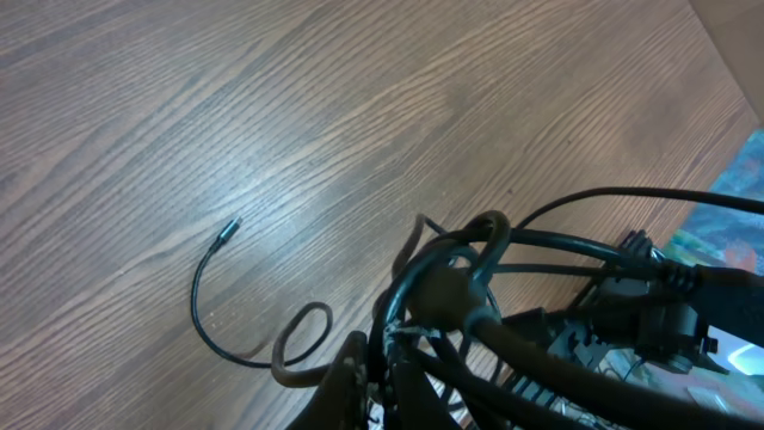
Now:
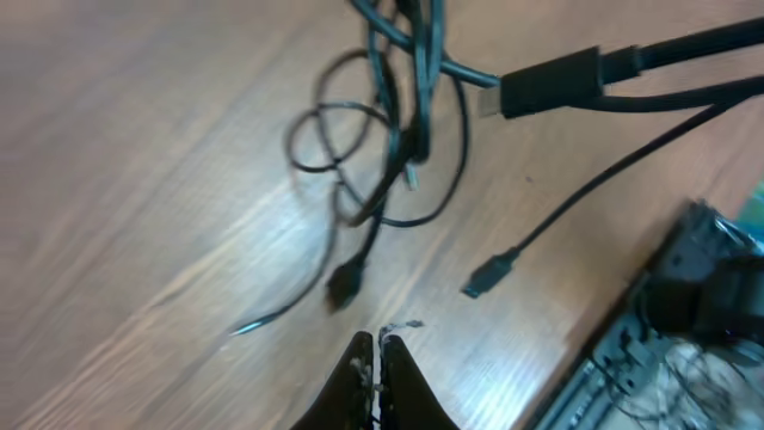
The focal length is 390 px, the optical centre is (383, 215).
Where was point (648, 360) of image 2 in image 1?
[589, 362]
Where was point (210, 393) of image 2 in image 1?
[192, 356]
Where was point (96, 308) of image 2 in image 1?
[77, 256]
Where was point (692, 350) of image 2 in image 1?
[620, 355]
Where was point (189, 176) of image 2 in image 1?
[195, 134]
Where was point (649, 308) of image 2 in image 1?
[596, 316]
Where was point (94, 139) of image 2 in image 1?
[96, 77]
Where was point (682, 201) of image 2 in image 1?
[626, 228]
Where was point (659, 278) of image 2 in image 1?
[604, 292]
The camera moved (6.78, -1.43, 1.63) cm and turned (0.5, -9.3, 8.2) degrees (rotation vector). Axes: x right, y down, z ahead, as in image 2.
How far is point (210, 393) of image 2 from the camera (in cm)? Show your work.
Same point in image 1: (192, 356)
Lens distortion: small
With the camera's turn undone = (192, 356) rotated by (-0.5, 9.3, -8.2) degrees = (285, 372)
Disparity in x = 285 - 210 = 75 px
Pixels from centre = 285 - 383 = -98 px
Depth = (focal length · move right - pixels from centre · move ahead) / disparity = (390 · 6.78 - (-98) · 1.63) / 75 = (2644.2 - (-159.74)) / 75 = 2803.94 / 75 = 37.4 cm
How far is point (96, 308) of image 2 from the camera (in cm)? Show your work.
Same point in image 1: (77, 256)
Lens distortion: small
With the camera's turn undone = (77, 256) rotated by (-0.5, 9.3, -8.2) degrees = (176, 290)
Disparity in x = 176 - 96 = 80 px
Pixels from centre = 176 - 383 = -207 px
Depth = (focal length · move right - pixels from centre · move ahead) / disparity = (390 · 6.78 - (-207) · 1.63) / 80 = (2644.2 - (-337.41)) / 80 = 2981.61 / 80 = 37.3 cm
